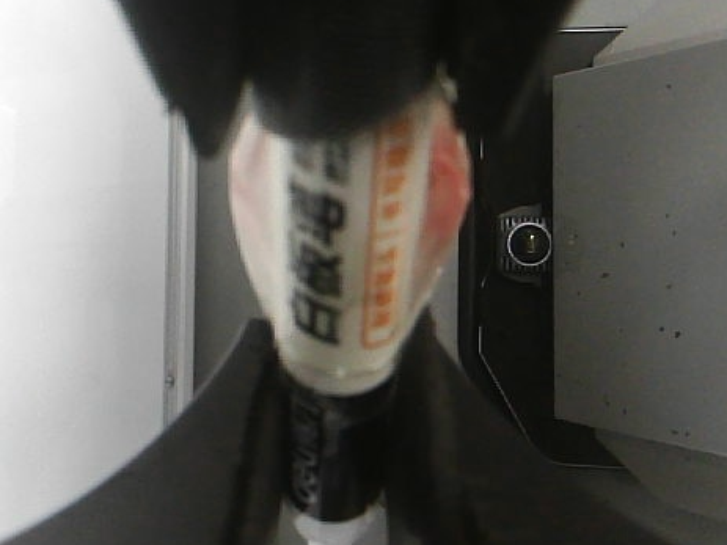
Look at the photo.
Of the spot at [671, 379] and the marker @ [339, 270], the one sitting further away is the spot at [671, 379].
The camera depth at the spot at [723, 82] is 572 millimetres.
Taking the spot at [234, 176] as the reference, the spot at [333, 487] is farther away by 25 millimetres.
From the lens, the spot at [484, 82] is about 63 millimetres away.
The spot at [175, 390] appears at a camera distance of 396 millimetres.
The camera sees the spot at [38, 504] at a depth of 337 millimetres.
